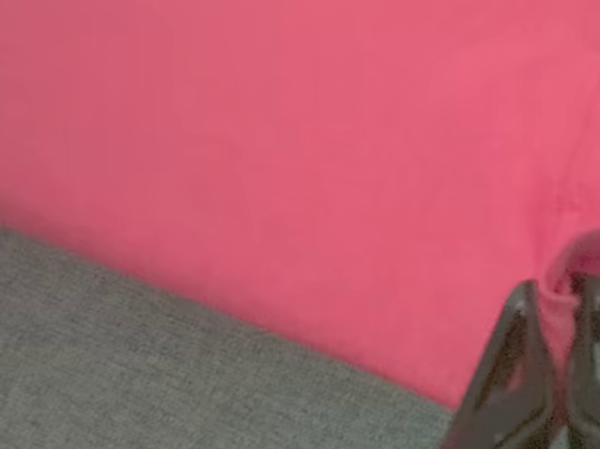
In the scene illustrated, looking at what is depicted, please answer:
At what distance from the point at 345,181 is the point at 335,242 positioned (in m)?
0.016

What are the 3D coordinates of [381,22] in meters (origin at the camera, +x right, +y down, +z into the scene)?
(0.021, -0.053, 0.193)

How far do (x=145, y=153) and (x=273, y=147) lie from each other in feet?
0.095

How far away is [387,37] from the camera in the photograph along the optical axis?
190 millimetres

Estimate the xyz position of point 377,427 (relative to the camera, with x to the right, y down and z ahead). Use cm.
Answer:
(1.7, 4.7, 17.0)

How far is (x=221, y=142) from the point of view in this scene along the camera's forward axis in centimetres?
18.4

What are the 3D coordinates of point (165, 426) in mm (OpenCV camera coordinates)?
(-30, 47, 186)

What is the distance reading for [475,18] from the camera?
18.6cm

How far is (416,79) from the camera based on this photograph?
0.180m

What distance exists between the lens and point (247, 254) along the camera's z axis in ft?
0.545

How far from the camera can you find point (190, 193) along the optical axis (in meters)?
0.178

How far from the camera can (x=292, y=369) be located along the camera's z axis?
0.594 feet

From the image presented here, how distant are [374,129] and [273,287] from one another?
0.148ft

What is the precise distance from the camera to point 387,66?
0.184 m

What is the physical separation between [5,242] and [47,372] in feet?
0.124

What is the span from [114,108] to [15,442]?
82 millimetres

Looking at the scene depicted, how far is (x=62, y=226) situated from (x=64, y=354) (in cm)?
3.6

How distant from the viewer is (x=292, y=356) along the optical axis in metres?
0.182
